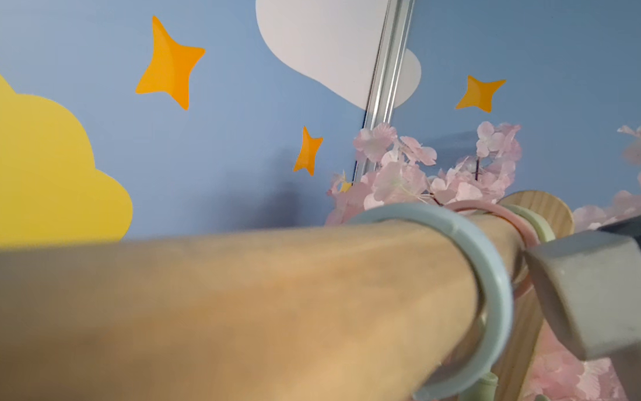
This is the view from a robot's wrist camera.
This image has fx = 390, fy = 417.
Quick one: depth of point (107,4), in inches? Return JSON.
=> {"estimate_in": 9.6}
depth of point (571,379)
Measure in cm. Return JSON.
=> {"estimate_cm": 33.1}
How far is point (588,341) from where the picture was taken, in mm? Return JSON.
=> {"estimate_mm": 123}
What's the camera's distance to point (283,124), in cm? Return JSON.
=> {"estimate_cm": 46.0}
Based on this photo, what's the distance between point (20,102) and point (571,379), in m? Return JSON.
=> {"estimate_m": 0.421}
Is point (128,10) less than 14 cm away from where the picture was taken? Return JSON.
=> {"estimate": false}
